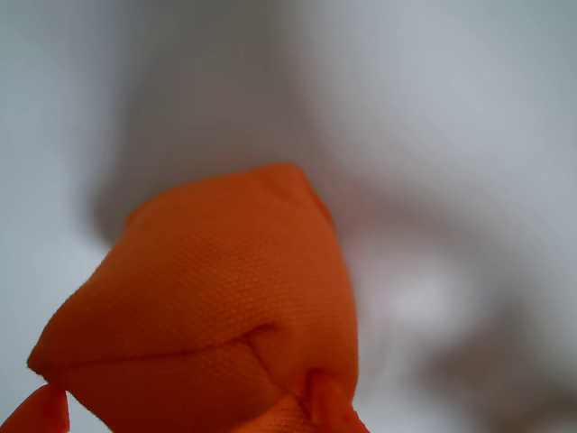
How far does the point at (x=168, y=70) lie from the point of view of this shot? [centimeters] 9.7 centimeters.
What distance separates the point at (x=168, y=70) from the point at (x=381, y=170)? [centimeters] 8.1 centimeters.
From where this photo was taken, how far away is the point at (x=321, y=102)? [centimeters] 10.6 centimeters.
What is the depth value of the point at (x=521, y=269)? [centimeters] 14.9 centimeters.
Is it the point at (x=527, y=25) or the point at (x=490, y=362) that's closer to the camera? The point at (x=527, y=25).
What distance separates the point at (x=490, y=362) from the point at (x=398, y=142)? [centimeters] 14.8 centimeters.
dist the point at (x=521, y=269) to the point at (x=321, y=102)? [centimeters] 12.6 centimeters.
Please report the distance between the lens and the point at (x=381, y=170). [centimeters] 11.9 centimeters.
